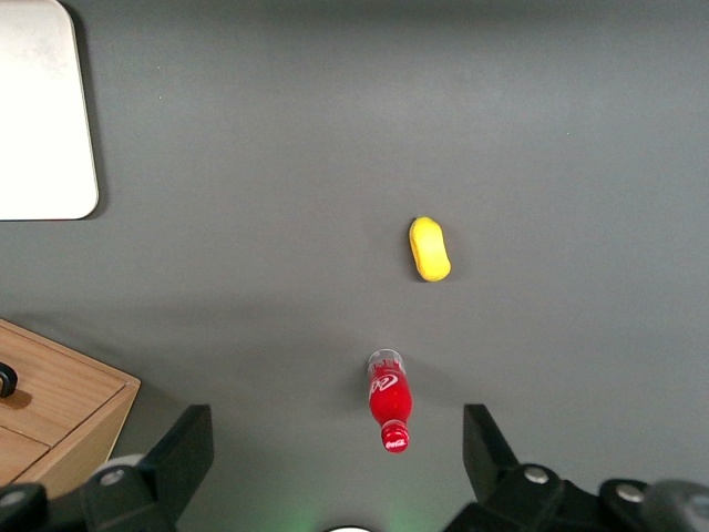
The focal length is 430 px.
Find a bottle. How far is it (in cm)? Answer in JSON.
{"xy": [390, 396], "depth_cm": 50.1}
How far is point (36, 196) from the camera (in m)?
0.561
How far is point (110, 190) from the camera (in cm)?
56.4
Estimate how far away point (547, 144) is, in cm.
56.6
